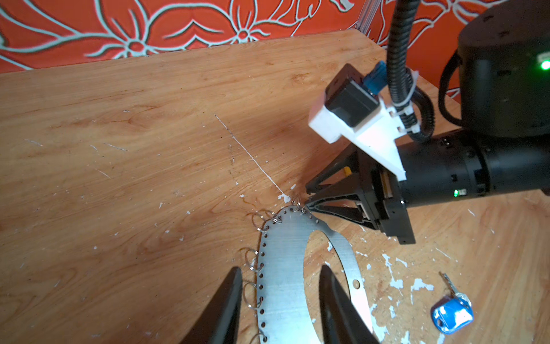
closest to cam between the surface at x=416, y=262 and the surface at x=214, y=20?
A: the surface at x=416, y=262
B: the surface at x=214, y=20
A: the surface at x=416, y=262

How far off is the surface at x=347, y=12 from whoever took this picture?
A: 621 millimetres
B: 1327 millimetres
A: 621 millimetres

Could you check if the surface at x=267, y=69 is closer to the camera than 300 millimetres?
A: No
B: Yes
A: No

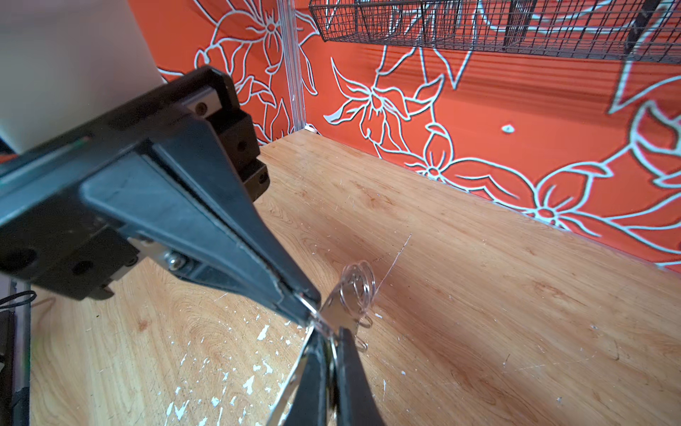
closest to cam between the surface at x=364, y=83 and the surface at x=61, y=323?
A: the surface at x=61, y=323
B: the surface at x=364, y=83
A: the surface at x=61, y=323

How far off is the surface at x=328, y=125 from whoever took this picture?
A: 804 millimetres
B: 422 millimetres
A: 804 millimetres

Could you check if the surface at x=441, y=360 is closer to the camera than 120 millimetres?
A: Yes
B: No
B: No

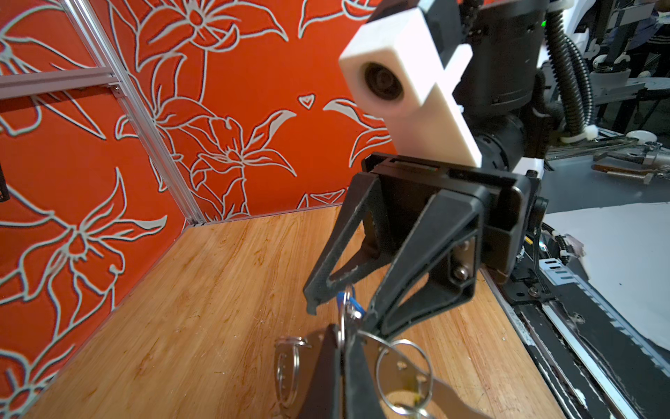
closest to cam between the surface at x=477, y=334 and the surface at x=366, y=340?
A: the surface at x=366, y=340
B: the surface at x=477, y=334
A: the surface at x=366, y=340

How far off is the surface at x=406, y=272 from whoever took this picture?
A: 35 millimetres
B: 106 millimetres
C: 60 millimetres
B: 106 millimetres

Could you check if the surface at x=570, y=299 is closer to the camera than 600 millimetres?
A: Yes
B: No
A: Yes

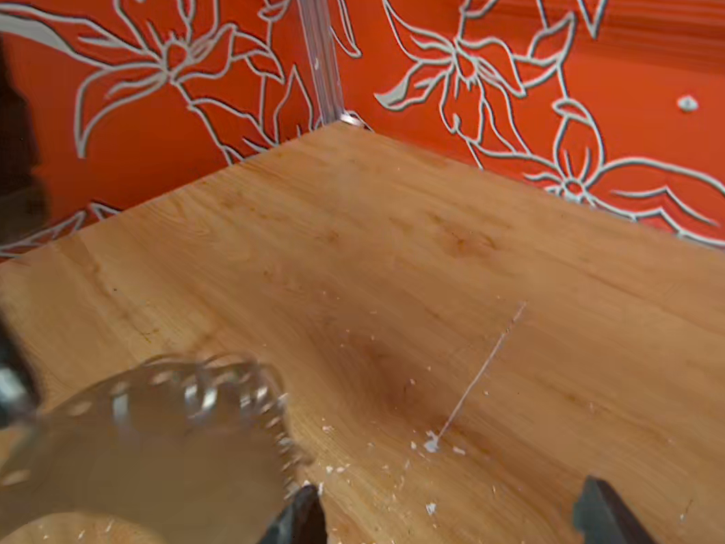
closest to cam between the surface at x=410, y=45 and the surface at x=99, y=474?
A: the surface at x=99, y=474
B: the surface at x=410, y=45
A: the surface at x=99, y=474

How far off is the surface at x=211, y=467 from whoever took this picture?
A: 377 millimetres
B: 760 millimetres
A: 377 millimetres

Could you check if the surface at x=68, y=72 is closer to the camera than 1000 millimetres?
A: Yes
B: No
A: Yes

